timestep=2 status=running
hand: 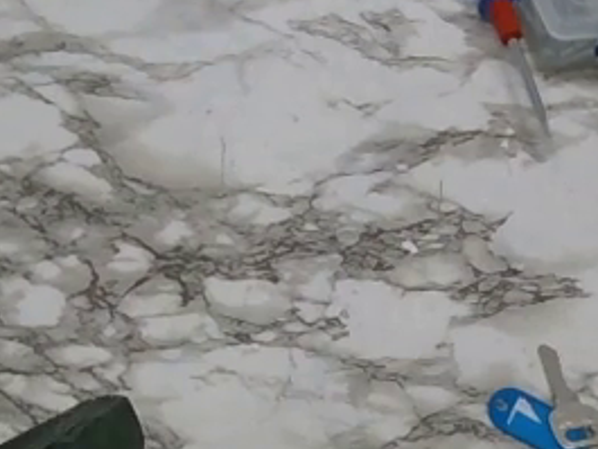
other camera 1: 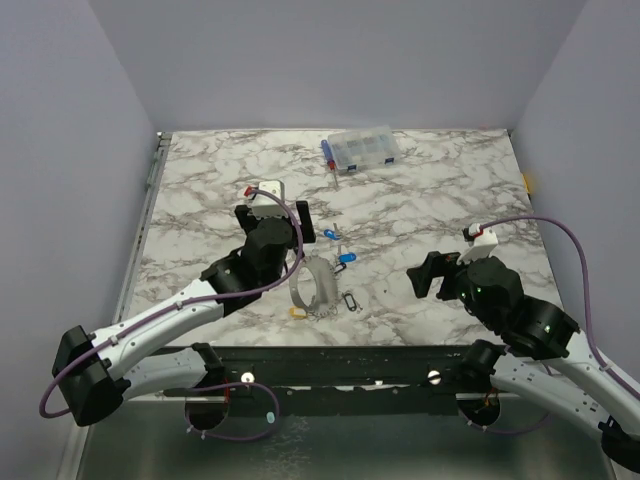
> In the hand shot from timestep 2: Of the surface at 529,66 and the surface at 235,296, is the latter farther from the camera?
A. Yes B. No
B
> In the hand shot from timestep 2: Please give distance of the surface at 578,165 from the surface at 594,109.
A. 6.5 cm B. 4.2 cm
B
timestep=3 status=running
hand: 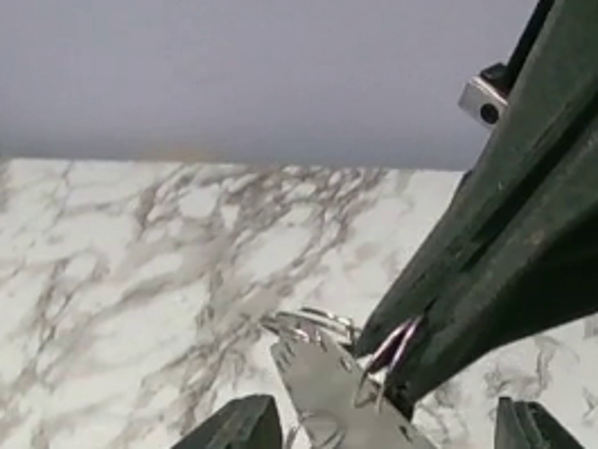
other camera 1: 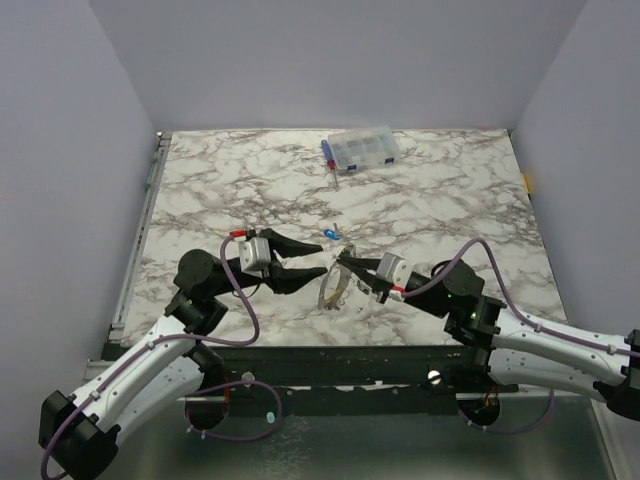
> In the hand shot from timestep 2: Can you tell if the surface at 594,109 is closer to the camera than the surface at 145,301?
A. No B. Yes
A
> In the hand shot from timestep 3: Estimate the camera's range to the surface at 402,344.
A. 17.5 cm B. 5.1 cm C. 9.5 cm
A
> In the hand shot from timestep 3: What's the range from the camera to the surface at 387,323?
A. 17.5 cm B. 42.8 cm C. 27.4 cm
A
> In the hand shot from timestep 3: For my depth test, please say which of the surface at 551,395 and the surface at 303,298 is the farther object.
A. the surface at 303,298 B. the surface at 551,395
A
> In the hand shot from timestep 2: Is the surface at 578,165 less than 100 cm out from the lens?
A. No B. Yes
B
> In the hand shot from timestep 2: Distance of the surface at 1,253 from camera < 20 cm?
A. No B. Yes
A
